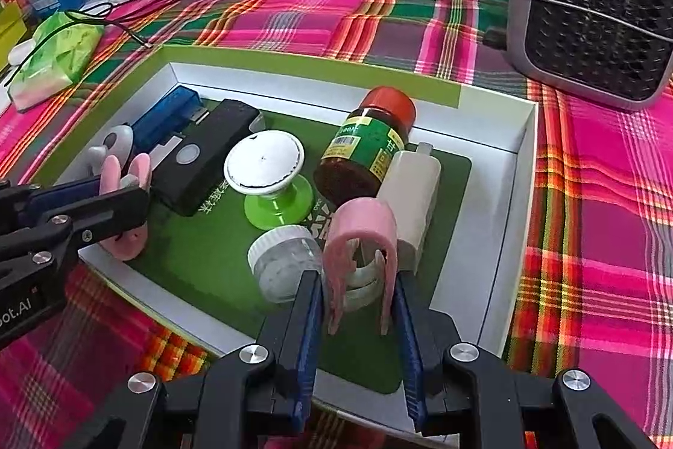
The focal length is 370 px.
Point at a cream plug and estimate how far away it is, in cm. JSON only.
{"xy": [416, 195], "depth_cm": 13.0}
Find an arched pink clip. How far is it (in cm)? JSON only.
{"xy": [362, 231], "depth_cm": 10.6}
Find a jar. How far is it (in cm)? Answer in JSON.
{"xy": [283, 261], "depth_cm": 12.6}
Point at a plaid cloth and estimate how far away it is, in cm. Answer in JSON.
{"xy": [657, 267], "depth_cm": 13.3}
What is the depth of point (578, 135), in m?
0.187
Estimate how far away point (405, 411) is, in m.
0.113
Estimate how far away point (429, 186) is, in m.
0.134
